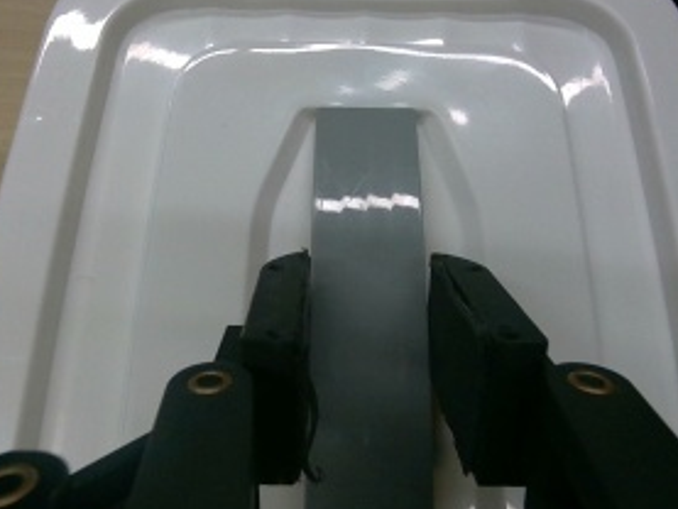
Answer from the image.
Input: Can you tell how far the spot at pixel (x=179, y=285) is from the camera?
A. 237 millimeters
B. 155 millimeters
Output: B
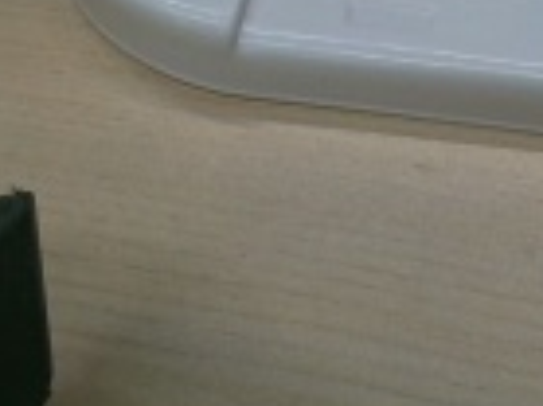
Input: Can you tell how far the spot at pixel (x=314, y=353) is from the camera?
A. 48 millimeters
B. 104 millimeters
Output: B
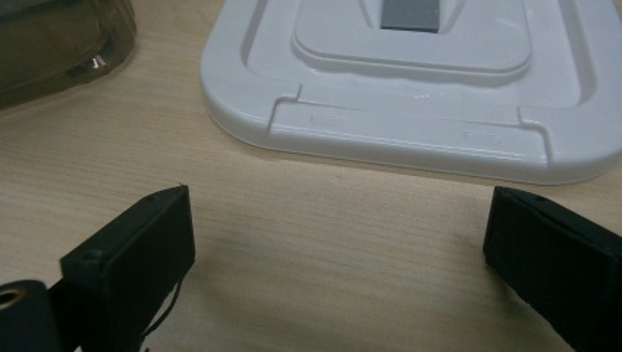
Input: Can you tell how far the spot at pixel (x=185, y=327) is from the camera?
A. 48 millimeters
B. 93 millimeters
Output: B
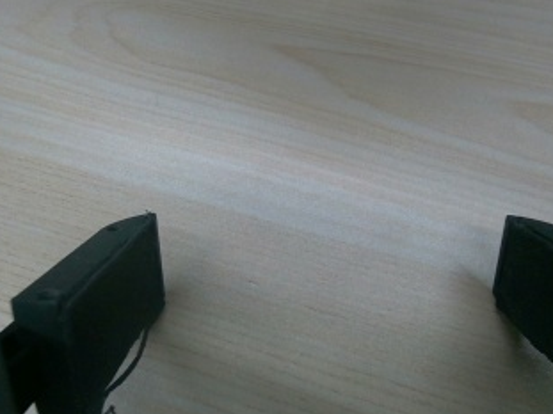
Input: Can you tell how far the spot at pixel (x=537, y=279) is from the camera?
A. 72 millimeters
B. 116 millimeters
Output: A
